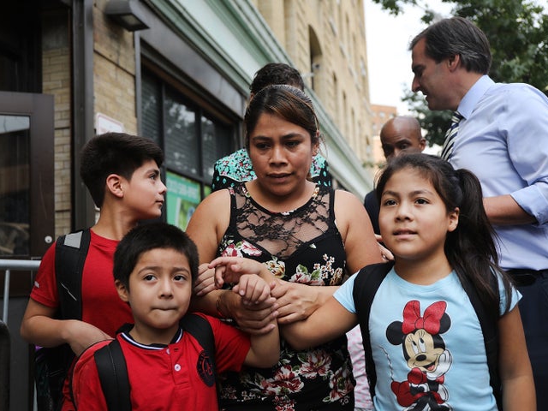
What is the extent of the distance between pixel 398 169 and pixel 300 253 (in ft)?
1.59

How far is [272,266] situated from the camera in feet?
6.68

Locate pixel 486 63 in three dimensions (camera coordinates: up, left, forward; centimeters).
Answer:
(69, -103, 278)

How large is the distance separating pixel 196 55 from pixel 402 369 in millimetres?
6837

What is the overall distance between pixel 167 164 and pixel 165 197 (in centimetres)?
52

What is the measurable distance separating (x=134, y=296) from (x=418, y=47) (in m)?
1.93

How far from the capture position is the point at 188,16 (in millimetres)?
7550

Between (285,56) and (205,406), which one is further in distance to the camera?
(285,56)

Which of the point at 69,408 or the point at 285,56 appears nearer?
the point at 69,408

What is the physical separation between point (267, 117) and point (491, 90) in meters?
1.14

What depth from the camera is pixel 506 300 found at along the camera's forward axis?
1.96m

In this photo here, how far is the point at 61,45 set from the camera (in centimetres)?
550

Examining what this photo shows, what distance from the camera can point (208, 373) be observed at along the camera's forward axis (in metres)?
2.00

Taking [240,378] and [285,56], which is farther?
[285,56]

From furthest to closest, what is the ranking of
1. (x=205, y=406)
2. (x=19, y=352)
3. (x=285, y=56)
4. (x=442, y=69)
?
(x=285, y=56)
(x=19, y=352)
(x=442, y=69)
(x=205, y=406)

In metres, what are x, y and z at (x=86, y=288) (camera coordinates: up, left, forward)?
(-0.33, 0.76, 2.33)

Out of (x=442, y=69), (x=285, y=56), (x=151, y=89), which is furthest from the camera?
(x=285, y=56)

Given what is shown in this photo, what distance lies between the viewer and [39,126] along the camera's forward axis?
520cm

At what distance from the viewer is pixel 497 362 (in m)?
1.98

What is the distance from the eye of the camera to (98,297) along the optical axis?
7.67ft

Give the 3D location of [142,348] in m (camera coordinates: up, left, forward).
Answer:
(-0.49, 0.45, 1.97)

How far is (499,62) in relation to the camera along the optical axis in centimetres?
1053

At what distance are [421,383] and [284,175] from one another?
0.84 m
